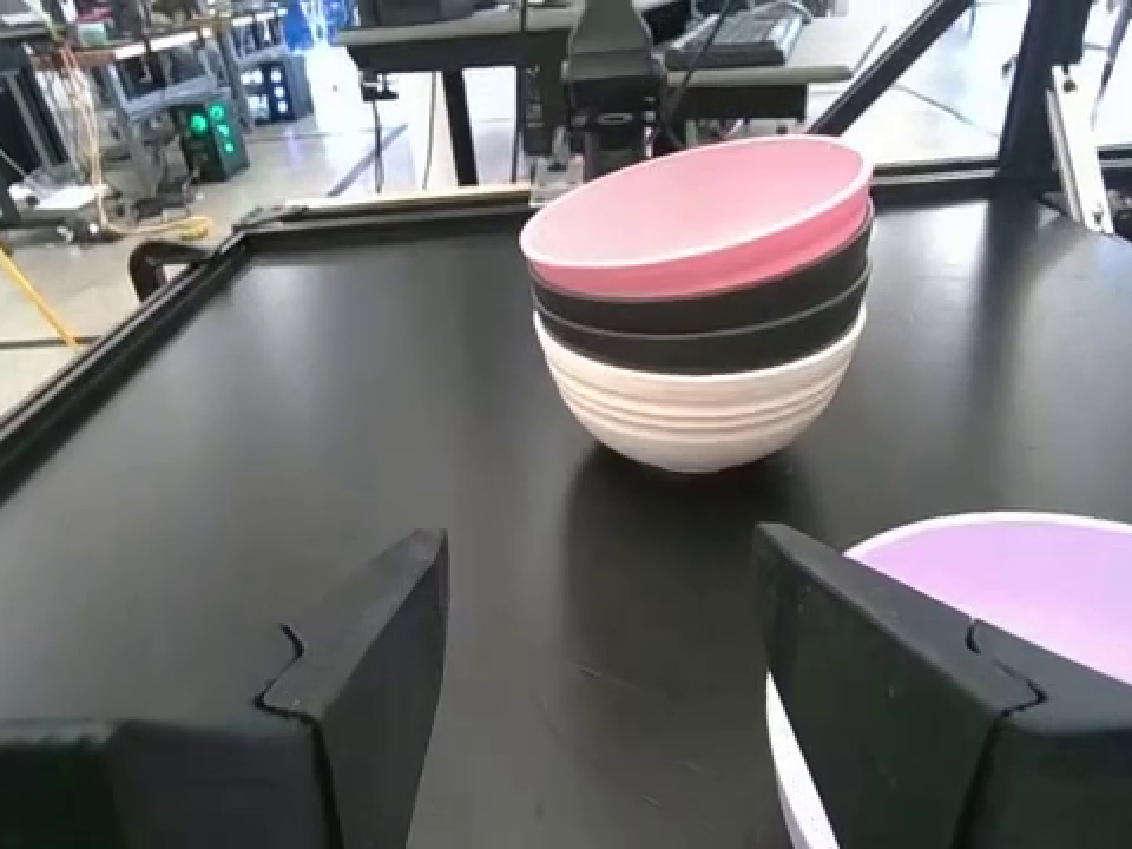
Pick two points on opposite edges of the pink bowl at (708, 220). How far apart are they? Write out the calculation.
Physical span ≈ 13.4 cm
Edges: (527, 258), (866, 185)
Apparent span = √((866 - 527)² + (258 - 185)²) = 347 px
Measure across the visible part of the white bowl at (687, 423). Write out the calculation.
Physical span ≈ 11.6 cm
Edges: (563, 395), (834, 391)
Apparent span = √((834 - 563)² + (395 - 391)²) = 271 px
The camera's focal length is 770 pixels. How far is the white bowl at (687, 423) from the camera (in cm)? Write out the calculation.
Distance from the camera = focal length · physical span / apparent span = 770 · 11.6 / 271 = 33.0 cm
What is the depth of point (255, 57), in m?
5.017
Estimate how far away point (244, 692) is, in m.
0.062
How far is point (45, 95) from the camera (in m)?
3.723
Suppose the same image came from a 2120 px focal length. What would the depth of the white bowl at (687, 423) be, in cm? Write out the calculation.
Distance from the camera = focal length · physical span / apparent span = 2120 · 11.6 / 271 = 90.7 cm
